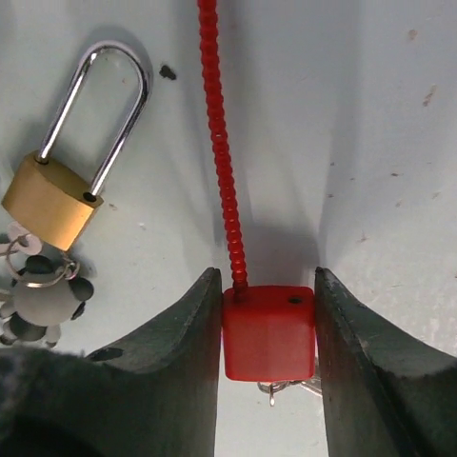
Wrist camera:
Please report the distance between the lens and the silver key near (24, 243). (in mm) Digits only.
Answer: 166
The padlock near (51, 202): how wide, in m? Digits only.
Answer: 0.025
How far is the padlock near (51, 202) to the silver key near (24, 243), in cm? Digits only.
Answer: 3.5
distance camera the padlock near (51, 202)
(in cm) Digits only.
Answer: 14.5
